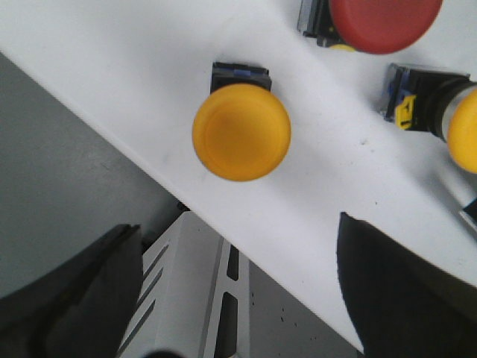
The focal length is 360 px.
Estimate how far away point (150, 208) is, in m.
1.111
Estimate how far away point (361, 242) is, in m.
0.104
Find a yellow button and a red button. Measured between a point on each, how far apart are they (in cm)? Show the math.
Yellow button: pixel (242, 128), depth: about 13.7 cm
Red button: pixel (376, 26), depth: about 12.6 cm
Gap across the image: about 5.7 cm
Depth gap = 13.7 - 12.6 = 1.1 cm
Straight-line distance = sqrt(gap across the image^2 + depth gap^2) = sqrt(5.7^2 + 1.1^2) = 5.8 cm
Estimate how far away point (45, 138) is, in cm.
100.6
